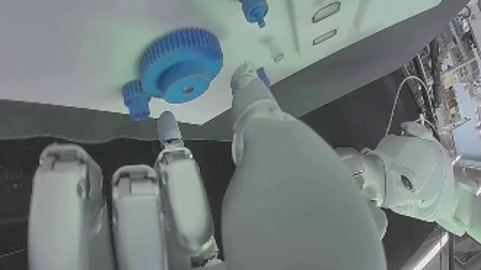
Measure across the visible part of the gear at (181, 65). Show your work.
Actual size ≈ 5.8 cm
Edge pixels: (141, 86), (221, 46)
Apparent size = √((221 - 141)² + (86 - 46)²) = 89 px
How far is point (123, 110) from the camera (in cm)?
17.1
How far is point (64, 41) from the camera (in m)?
0.076
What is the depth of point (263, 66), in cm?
19.6
